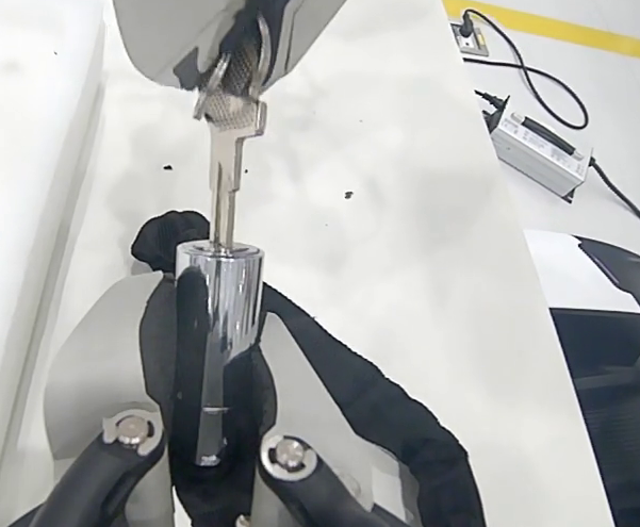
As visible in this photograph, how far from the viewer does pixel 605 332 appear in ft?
2.29

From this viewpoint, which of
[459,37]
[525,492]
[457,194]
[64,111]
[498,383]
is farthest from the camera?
[459,37]

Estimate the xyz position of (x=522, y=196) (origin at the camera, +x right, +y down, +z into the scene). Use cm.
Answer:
(47.5, -15.5, 134.5)

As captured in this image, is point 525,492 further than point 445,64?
No

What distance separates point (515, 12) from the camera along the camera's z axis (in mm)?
1796

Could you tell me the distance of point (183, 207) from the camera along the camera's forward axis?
10.49 inches

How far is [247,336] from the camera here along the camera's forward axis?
103mm

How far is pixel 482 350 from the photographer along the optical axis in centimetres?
29.9

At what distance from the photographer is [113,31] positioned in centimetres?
30.9

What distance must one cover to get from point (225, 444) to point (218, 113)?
0.07 meters

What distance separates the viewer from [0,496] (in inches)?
6.41

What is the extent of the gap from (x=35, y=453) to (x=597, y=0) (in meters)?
2.38

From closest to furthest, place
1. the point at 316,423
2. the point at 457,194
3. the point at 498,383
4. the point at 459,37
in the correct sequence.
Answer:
1. the point at 316,423
2. the point at 498,383
3. the point at 457,194
4. the point at 459,37

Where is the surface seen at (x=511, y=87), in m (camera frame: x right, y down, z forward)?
(0.514, -0.475, 1.561)

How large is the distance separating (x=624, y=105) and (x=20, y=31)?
188.2 centimetres

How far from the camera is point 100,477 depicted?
2.66 inches

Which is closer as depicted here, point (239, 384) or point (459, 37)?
point (239, 384)

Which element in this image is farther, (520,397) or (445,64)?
(445,64)

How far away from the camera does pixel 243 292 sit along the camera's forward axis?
0.333 feet

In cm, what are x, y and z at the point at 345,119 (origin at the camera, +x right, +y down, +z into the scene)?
(1.5, -9.3, 35.4)

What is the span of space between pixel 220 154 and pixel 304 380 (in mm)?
48

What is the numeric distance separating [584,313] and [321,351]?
547 mm

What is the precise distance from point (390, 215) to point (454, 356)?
0.09 meters
